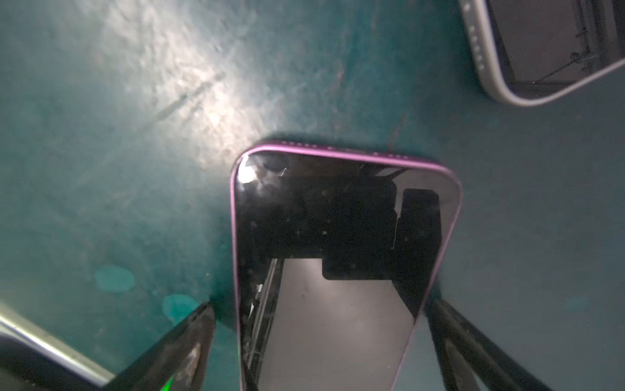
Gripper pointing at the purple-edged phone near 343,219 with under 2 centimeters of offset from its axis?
no
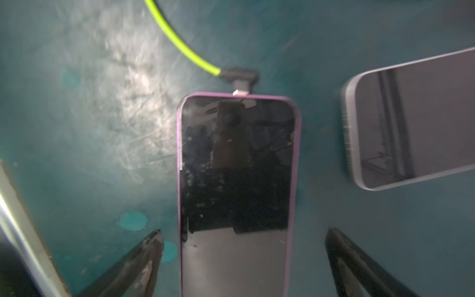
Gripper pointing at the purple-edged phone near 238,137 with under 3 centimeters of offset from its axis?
no
